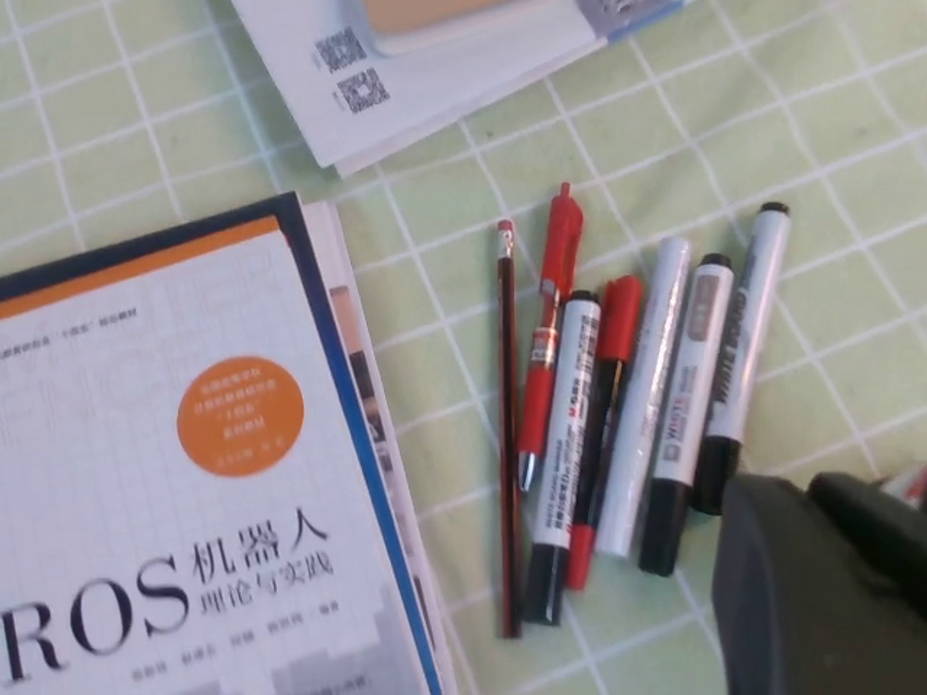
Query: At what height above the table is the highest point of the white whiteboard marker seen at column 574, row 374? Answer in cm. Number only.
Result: 1.5
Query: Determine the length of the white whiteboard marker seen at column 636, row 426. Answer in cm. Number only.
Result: 14.4
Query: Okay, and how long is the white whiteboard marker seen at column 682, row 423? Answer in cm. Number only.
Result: 14.2
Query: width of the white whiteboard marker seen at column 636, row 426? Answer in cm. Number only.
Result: 1.5
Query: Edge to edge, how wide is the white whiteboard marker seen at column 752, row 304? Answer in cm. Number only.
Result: 1.5
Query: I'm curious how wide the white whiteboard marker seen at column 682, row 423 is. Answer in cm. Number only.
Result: 1.6
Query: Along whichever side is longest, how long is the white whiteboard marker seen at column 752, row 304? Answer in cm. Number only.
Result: 14.5
